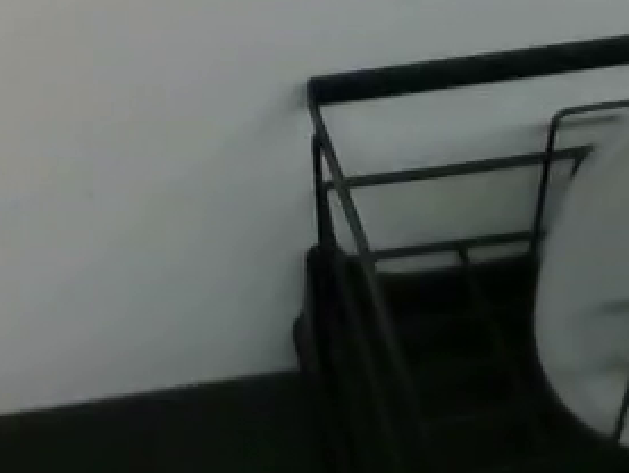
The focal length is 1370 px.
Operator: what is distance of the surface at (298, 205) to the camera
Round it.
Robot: 63 cm.
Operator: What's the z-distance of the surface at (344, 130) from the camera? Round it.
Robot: 60 cm.
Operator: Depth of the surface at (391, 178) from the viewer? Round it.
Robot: 62 cm.
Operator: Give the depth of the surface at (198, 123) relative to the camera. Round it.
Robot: 59 cm.
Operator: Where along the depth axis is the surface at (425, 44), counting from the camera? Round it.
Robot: 58 cm.
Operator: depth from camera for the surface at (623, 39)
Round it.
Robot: 59 cm.
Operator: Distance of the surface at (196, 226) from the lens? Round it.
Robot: 62 cm.
